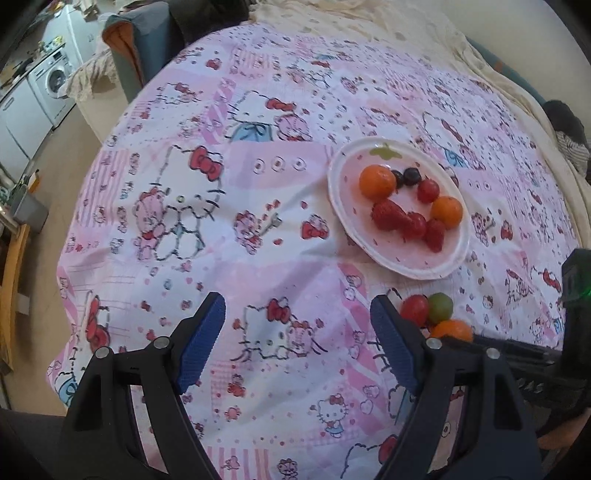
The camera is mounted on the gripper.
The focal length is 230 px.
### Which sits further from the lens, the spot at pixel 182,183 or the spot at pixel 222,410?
The spot at pixel 182,183.

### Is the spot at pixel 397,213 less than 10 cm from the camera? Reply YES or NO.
NO.

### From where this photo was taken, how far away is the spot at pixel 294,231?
22.1 cm.

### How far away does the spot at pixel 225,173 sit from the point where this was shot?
22.6 cm.

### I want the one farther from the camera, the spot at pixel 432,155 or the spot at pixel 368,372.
The spot at pixel 432,155.

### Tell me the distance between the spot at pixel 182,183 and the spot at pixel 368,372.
25.5 cm.

